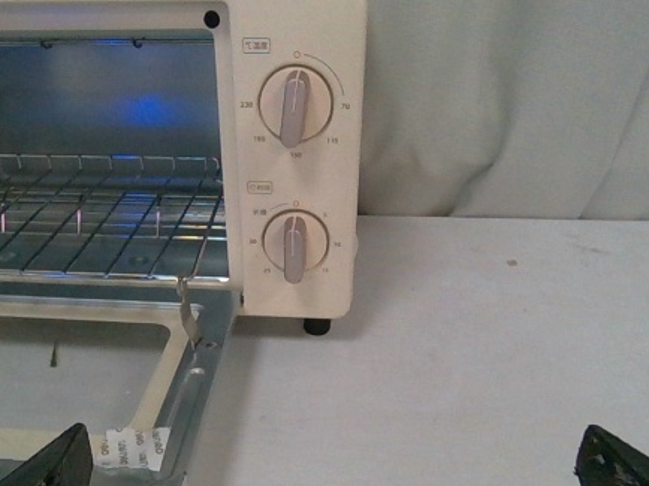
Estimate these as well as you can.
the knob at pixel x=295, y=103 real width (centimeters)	4
